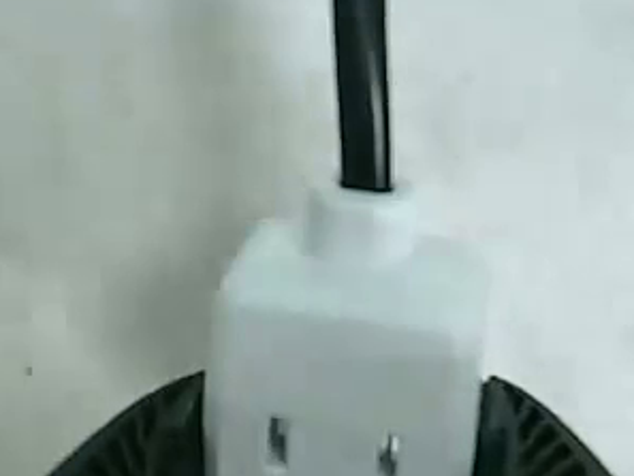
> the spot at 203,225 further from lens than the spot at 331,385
Yes
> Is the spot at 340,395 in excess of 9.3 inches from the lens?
No
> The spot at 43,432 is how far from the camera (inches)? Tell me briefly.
The depth is 6.2 inches.
